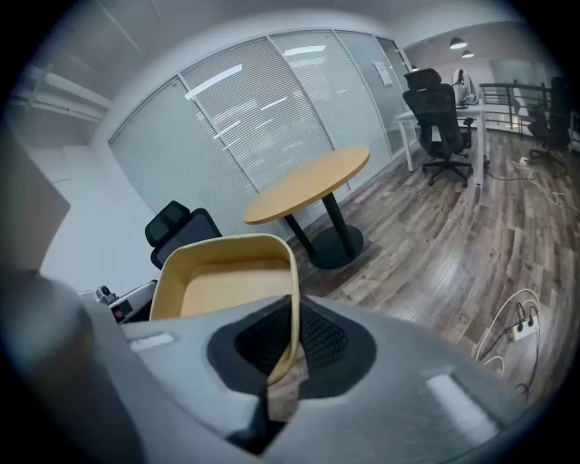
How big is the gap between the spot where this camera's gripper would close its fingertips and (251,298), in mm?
52

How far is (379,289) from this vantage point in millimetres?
819

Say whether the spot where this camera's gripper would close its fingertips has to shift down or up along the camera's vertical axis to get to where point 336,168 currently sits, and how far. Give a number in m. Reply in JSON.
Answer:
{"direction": "up", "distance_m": 0.389}

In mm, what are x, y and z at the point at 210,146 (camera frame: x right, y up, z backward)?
(-854, 877, -1181)

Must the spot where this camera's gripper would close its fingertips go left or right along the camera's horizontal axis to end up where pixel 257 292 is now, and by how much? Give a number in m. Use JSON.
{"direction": "left", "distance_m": 0.030}

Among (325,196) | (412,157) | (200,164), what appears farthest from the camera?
(412,157)

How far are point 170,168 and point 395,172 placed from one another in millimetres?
2991

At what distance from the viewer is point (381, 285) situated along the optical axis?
0.825 meters

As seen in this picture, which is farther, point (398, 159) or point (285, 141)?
point (398, 159)

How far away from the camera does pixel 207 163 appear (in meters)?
1.233

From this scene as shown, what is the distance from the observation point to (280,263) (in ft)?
0.475

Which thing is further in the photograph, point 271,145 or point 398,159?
point 398,159

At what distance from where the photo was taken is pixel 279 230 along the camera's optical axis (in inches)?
70.33

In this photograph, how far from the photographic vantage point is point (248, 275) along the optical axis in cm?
14.6

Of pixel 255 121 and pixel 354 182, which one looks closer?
pixel 255 121

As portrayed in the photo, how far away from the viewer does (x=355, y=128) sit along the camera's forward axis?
1.634 metres

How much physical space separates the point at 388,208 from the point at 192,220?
6.103 feet

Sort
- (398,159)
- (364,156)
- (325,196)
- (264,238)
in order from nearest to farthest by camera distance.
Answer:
(264,238) < (364,156) < (325,196) < (398,159)

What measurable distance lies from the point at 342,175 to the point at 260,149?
3.875 feet

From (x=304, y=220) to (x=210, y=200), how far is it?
1216 mm

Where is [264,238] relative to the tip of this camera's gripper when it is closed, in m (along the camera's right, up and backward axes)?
(-0.022, 0.044, -0.032)

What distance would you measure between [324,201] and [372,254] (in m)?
0.632

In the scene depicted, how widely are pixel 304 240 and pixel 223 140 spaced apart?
1.343m

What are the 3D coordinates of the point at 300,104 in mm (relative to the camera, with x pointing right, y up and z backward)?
(97, 1510, -1309)

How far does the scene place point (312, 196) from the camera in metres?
0.561

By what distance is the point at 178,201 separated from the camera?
1.241 meters

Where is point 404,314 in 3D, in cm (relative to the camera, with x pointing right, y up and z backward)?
(67.5, -51.1, -60.8)
